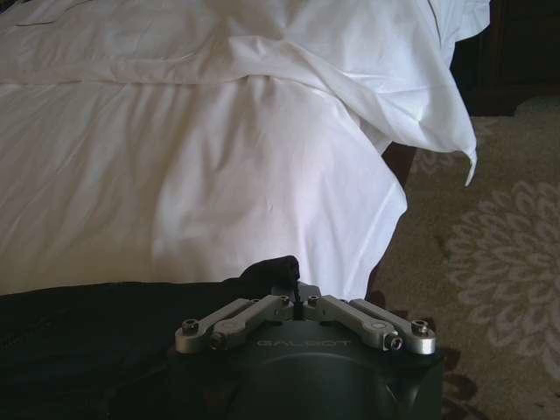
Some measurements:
Operator: Would you say the spot at [248, 235] lies more than 450 mm from where the camera is? Write 1 for yes and 0 for no.
Robot: 0
Operator: If I'm looking through this camera, how far away is the spot at [257, 214], in mm? Roughly is fine.
Robot: 321
Operator: How far from the camera would you say the spot at [105, 274] is, in mm? Roughly is fine.
Robot: 335
Operator: Compared to the spot at [80, 283], how much farther from the lens is the spot at [264, 63], in mm? Roughly is fine.
Robot: 72
Operator: How far into the scene is the spot at [219, 273], counting from the camera, in mm? Roughly is fine.
Robot: 303
